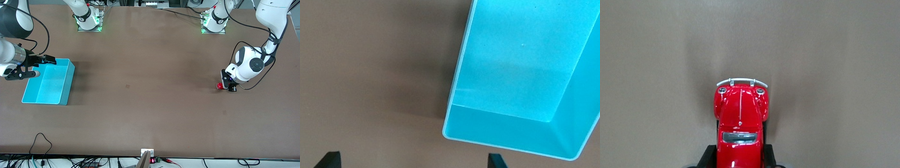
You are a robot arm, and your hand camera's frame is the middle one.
Q1. left or right of the jaws: the blue box located at (541, 49)
A1. right

Q2. depth from camera for the blue box located at (541, 49)
Give it in millimeters. A rough figure will do. Leave out the unit.
A2. 465

Q3. In the image seen by the wrist camera, must the arm shift upward or downward to aim at the blue box located at (541, 49)?
A3. up

